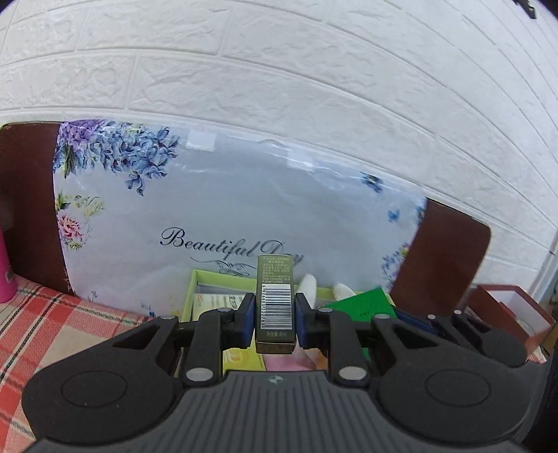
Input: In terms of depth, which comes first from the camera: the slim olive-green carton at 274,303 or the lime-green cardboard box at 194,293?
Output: The slim olive-green carton
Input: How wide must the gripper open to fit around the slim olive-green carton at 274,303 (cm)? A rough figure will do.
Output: Approx. 2cm
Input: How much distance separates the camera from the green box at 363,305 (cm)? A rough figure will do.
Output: Approx. 20cm
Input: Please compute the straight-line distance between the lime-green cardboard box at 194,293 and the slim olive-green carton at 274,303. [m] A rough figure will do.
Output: Approx. 0.18m
